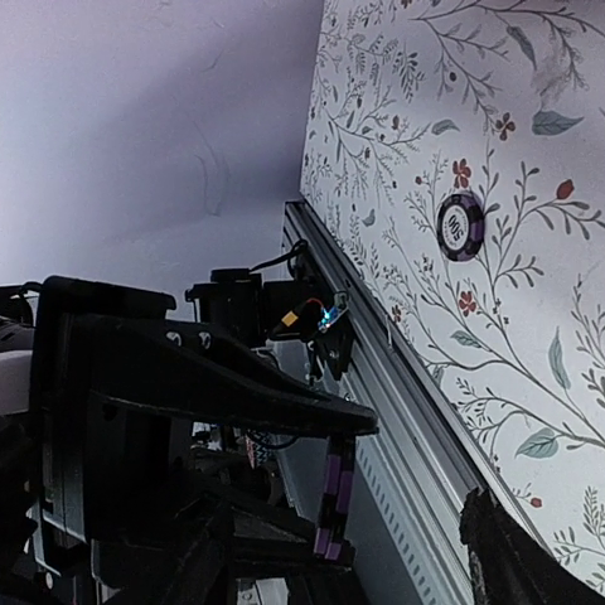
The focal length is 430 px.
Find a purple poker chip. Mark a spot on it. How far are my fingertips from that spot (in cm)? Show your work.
Where the fingertips would meet: at (349, 520), depth ≈ 9.3 cm
Purple poker chip: at (460, 217), depth ≈ 23.7 cm
Ahead = object depth − fingertip depth = 23.7 − 9.3 = 14.4 cm
Right of the fingertips ≈ 6.6 cm
Down from the fingertips ≈ -10.0 cm
Total distance = √(ahead² + right² + down²) = √(14.4² + 6.6² + (-10.0)²) = 18.7 cm
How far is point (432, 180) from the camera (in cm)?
27.3
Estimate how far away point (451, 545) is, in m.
0.26
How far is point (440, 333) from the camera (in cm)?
27.5
